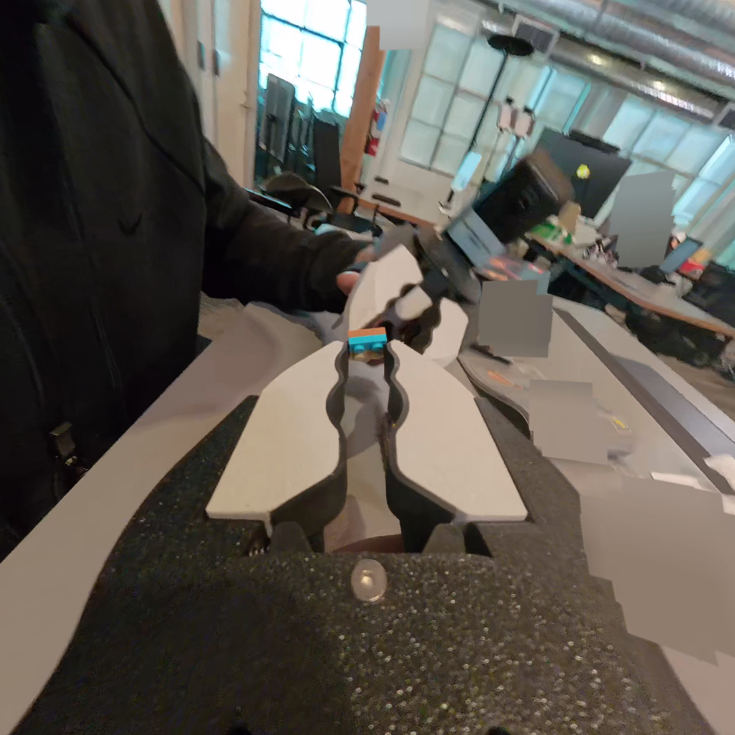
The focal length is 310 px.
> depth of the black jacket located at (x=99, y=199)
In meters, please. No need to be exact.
0.19 m
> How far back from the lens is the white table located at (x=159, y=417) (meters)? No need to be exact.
0.22 m
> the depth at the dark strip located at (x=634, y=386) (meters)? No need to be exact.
0.50 m
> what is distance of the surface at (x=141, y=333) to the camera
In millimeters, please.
242 mm
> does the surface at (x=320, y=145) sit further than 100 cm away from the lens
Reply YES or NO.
YES
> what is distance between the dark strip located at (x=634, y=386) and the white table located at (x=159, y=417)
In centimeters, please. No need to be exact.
64 cm
